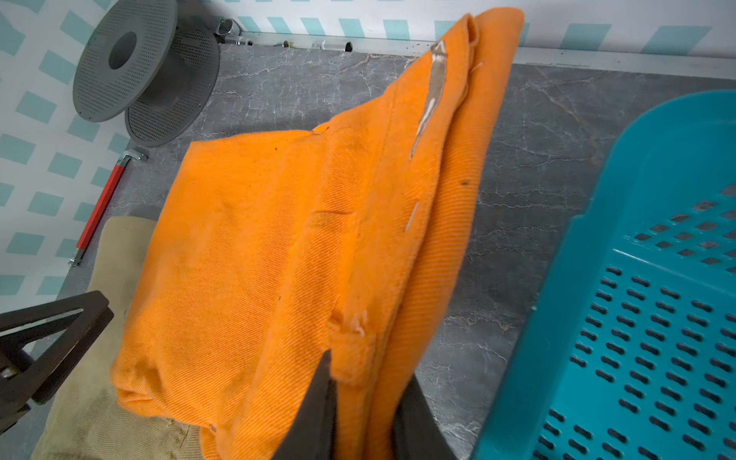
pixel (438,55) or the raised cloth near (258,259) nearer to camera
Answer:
Pixel (438,55).
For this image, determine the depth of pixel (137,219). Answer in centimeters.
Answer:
Approx. 33.8 cm.
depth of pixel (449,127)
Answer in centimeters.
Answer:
Approx. 8.9 cm.
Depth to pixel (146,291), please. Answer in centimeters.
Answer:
Approx. 25.6 cm.
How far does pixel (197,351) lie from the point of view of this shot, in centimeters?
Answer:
Approx. 19.4 cm.
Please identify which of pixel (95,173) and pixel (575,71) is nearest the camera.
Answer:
Pixel (575,71).
